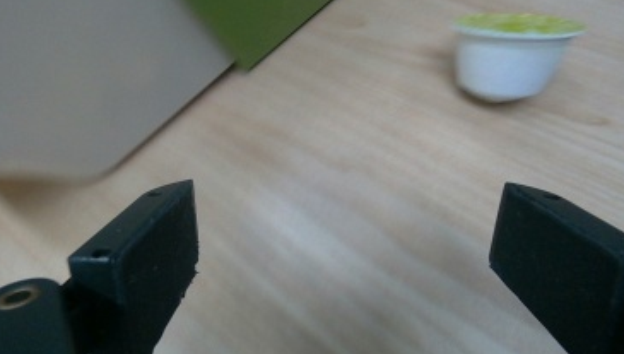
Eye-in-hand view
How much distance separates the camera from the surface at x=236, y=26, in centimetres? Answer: 17.1 cm
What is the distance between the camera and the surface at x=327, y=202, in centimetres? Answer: 15.3 cm
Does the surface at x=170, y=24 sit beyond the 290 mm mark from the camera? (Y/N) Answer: N
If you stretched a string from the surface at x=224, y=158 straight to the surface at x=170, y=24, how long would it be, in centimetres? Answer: 5.7 cm
